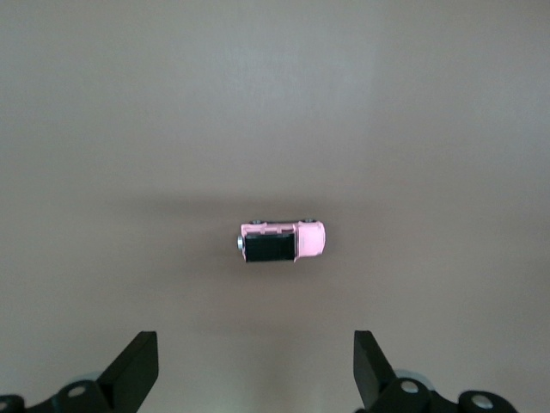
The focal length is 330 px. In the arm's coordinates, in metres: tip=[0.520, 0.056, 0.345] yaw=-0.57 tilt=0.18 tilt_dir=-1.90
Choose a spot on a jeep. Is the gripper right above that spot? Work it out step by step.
Jeep: pixel (282, 242)
Where the gripper would land: (260, 191)
Gap right in the image: about 0.029 m
Gap up in the image: about -0.064 m
Image right, in the arm's axes = (cos(yaw), sin(yaw)) = (cos(-0.57), sin(-0.57)) = (0.842, -0.540)
Image up, in the arm's axes = (-sin(yaw), cos(yaw)) = (0.540, 0.842)
Move = gap right * image right + gap up * image up = 0.029 * (0.842, -0.540) + (-0.064) * (0.540, 0.842) = (-0.010, -0.070) m
Goal = tip + move = (0.520, 0.056) + (-0.010, -0.070) = (0.510, -0.014) m
Distance to move = sqrt((-0.010)^2 + (-0.070)^2) = 0.071 m
Lined up (within 0.02 m)? 0.071 >= 0.02, so no
